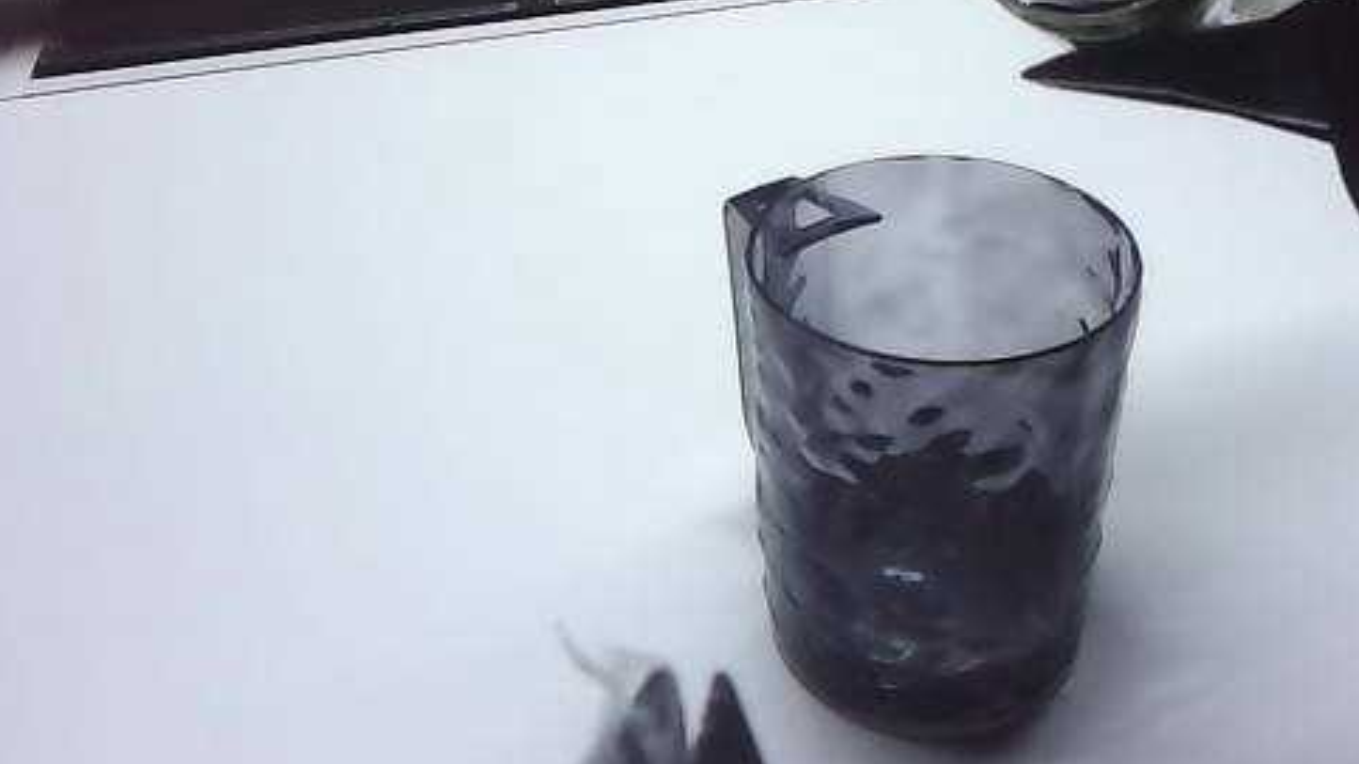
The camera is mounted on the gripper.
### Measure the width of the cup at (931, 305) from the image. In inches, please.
2.7 inches

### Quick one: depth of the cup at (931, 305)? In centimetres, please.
29.7 centimetres

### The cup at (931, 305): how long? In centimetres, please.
12.1 centimetres

